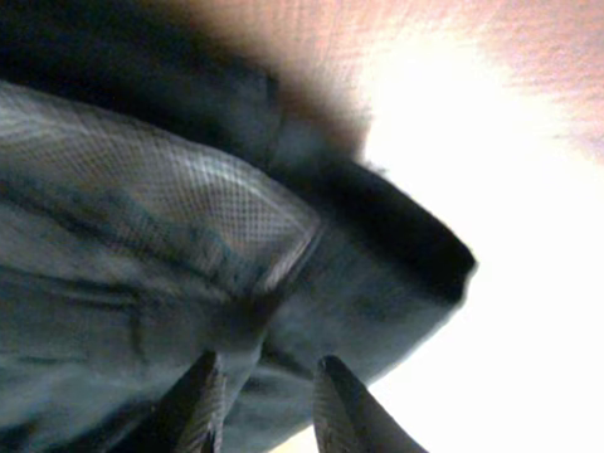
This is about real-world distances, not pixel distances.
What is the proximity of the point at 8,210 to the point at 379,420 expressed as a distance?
12.2 centimetres

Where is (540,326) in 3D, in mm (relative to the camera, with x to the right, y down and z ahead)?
(102, 43, 184)

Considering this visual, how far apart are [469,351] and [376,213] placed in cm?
8.9

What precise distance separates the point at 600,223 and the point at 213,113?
5.68 inches

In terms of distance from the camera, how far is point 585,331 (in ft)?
0.62

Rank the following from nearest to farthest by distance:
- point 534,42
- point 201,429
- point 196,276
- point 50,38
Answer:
point 201,429, point 50,38, point 534,42, point 196,276

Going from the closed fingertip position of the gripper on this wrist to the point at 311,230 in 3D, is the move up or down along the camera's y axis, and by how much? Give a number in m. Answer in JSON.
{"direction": "up", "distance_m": 0.033}

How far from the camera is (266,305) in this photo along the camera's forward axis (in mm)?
152

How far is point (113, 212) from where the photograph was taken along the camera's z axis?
125 mm

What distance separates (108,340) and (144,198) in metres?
0.06

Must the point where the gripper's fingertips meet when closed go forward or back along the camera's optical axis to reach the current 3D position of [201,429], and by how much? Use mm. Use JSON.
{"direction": "back", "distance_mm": 23}

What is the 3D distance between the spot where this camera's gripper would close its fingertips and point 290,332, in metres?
0.07

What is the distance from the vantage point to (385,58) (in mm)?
113

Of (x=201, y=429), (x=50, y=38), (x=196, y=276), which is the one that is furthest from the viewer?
(x=196, y=276)

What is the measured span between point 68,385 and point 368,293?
0.13 m

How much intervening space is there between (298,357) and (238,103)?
10.6 centimetres

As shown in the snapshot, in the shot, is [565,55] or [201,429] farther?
[565,55]

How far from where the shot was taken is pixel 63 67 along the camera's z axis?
0.10 meters

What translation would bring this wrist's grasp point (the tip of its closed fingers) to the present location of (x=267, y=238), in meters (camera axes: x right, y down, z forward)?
(-0.003, -0.030, 0.042)

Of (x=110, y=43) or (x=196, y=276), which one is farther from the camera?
(x=196, y=276)

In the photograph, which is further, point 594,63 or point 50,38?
point 594,63

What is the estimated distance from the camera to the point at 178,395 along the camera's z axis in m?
0.07

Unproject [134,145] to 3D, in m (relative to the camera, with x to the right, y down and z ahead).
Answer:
(-0.048, -0.023, 0.113)

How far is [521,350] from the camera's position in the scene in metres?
0.19

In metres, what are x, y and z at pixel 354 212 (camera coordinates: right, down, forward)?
(0.017, -0.005, 0.137)

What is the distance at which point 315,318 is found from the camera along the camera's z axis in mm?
159

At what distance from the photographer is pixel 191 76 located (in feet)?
0.35
